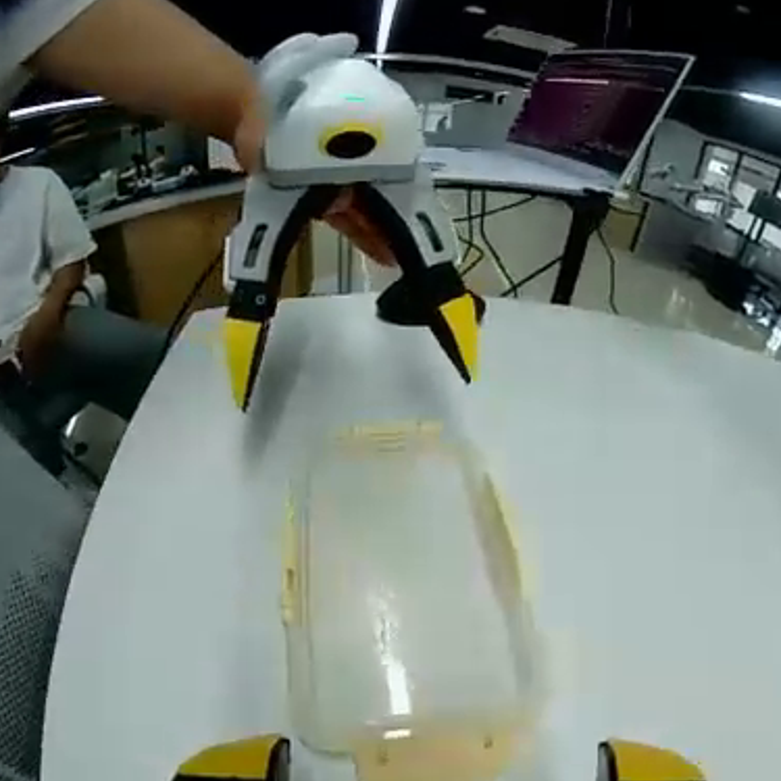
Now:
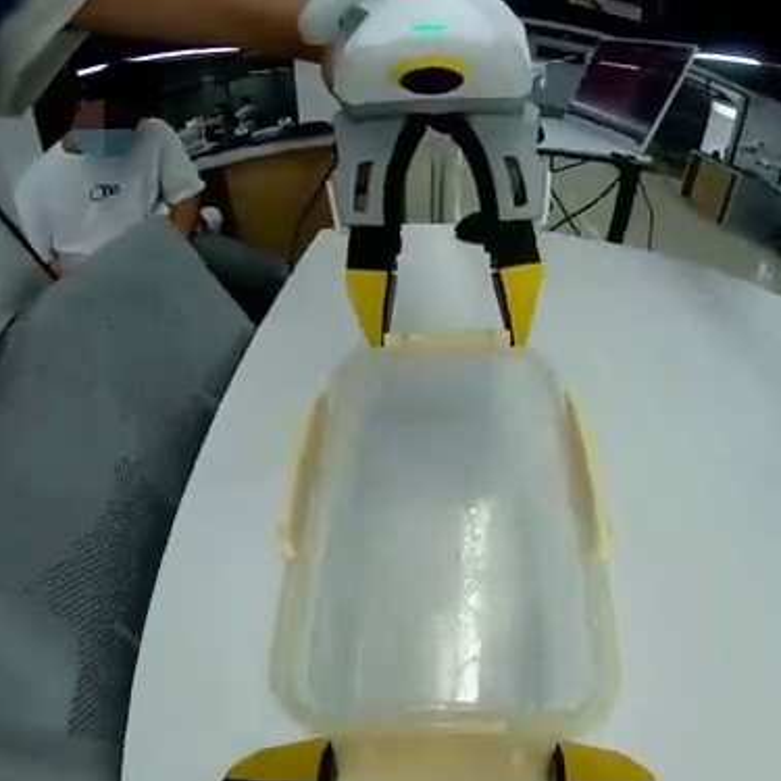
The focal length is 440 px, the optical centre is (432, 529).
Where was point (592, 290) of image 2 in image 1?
[582, 397]
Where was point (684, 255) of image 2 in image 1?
[601, 292]
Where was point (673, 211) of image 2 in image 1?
hidden
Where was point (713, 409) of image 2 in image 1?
[766, 585]
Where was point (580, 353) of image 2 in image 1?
[597, 534]
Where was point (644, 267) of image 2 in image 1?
[628, 344]
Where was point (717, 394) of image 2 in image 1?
[765, 554]
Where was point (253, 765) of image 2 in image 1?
on the gripper
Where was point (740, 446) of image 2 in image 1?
out of view
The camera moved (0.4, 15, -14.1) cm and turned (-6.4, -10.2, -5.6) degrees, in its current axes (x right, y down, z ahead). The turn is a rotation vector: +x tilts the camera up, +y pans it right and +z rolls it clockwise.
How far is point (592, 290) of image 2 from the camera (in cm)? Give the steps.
In image 1: (582, 397)
Lens distortion: too large to triangulate
Depth ~ 43.2 cm
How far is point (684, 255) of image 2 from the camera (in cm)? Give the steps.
In image 1: (601, 292)
Lens distortion: too large to triangulate
Depth ~ 224.6 cm
